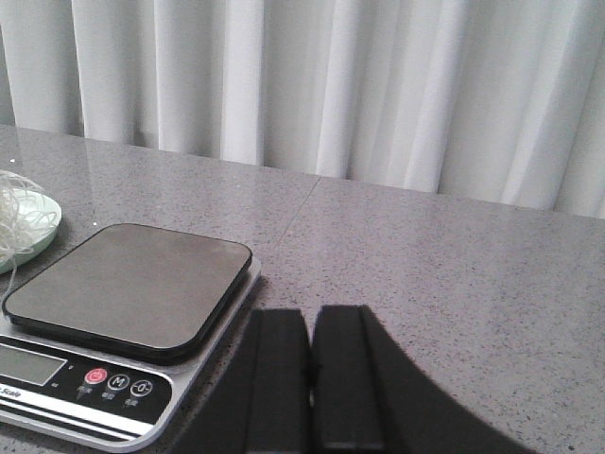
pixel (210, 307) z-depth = 12.7 inches
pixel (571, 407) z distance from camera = 12.5 inches
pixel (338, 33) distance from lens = 24.6 inches
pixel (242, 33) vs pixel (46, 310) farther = pixel (242, 33)
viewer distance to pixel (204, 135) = 30.0 inches
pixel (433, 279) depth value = 17.8 inches
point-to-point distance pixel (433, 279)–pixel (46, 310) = 13.0 inches
